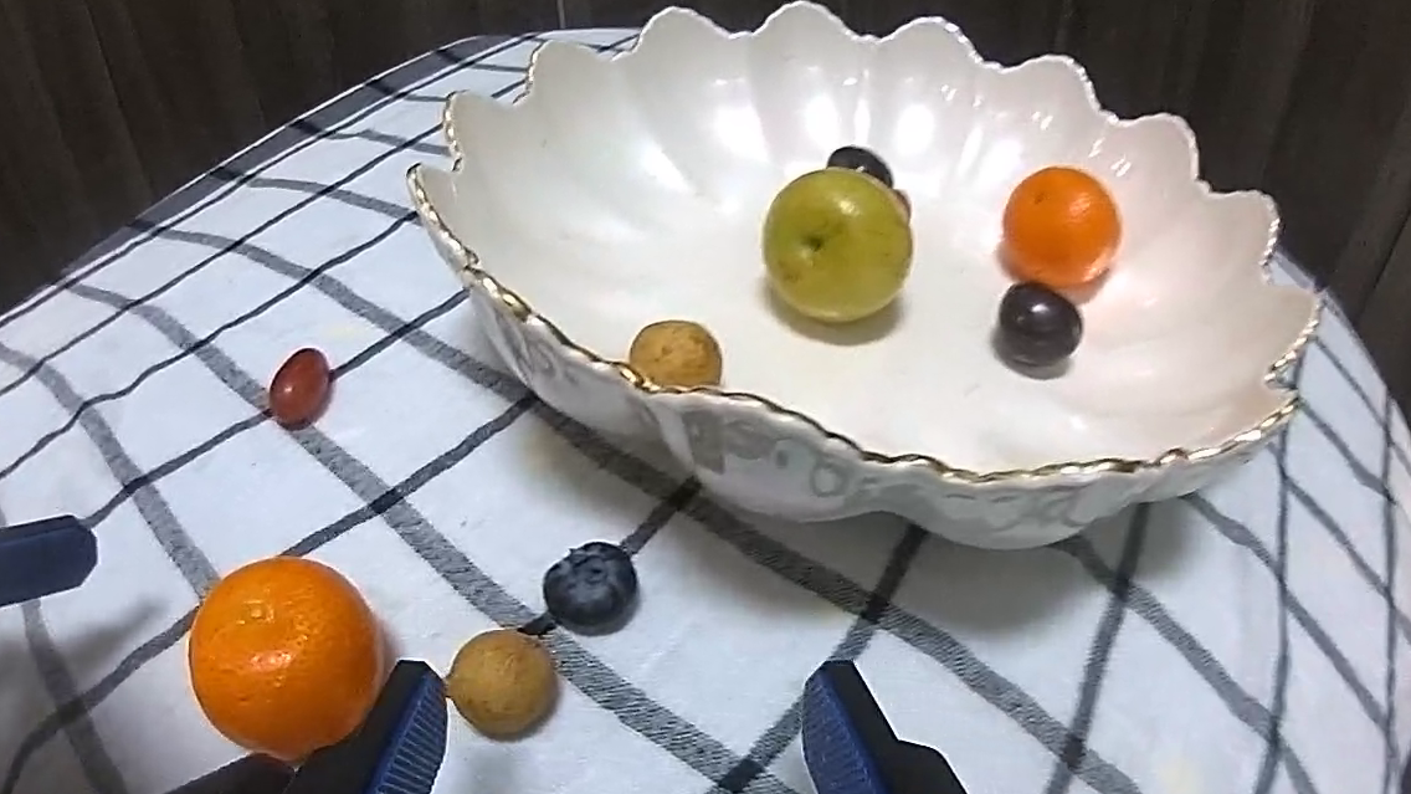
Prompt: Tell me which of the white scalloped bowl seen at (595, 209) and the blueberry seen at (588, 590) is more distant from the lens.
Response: white scalloped bowl

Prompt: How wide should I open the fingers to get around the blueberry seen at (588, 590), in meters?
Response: 0.022

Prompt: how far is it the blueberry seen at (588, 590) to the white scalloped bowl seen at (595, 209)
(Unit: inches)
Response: 6.4

